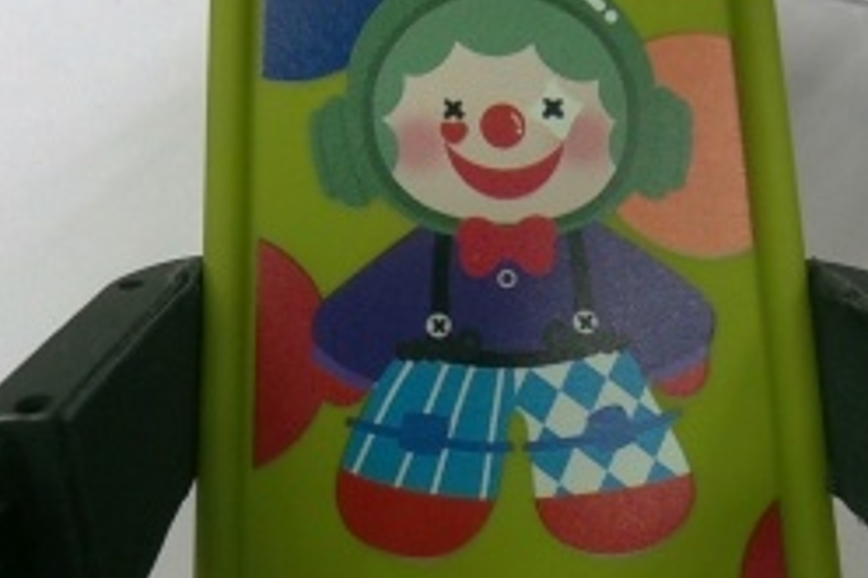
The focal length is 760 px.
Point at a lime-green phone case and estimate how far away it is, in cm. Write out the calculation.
Position in the image: (512, 439)
Edges: (208, 248), (799, 248)
Apparent size = 799 − 208 = 591 px
Real size ≈ 7.1 cm
Distance from the camera = focal length × real size ÷ apparent size = 760 × 7.1 ÷ 591 = 9.1 cm
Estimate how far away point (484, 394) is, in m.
0.09
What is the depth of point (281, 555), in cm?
8.7
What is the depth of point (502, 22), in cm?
9.7
